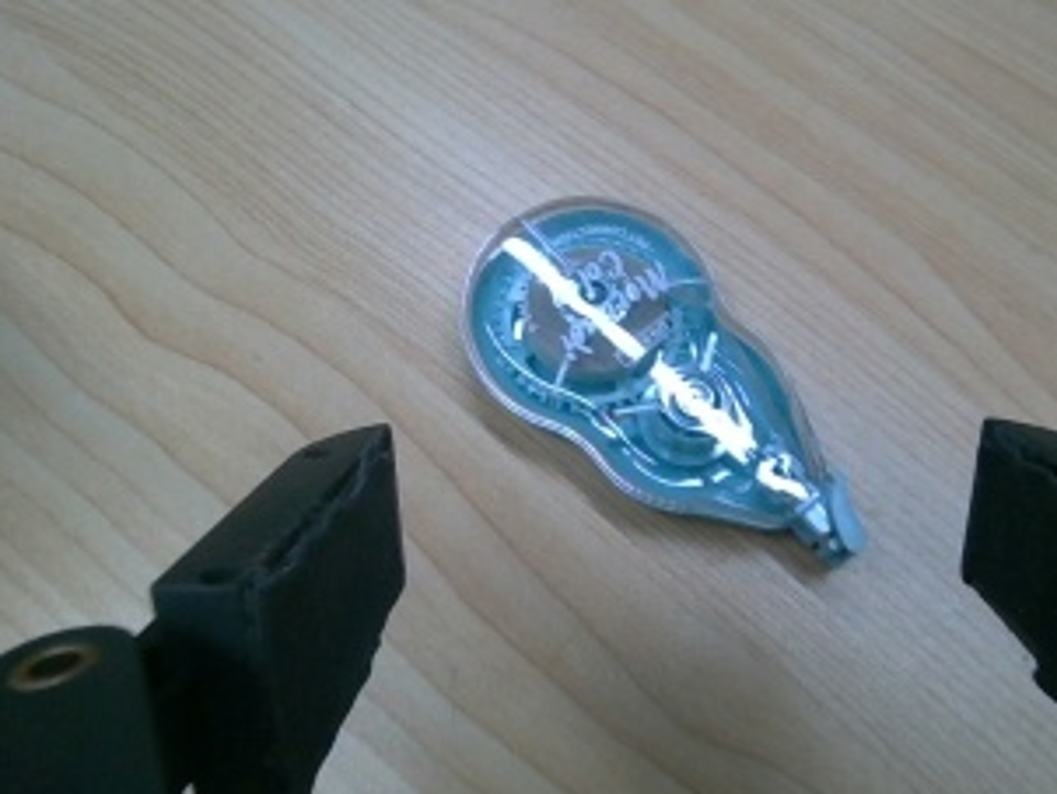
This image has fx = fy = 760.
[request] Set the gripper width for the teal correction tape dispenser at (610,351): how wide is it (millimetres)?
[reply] 37 millimeters
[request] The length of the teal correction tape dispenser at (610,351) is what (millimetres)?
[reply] 93 millimeters
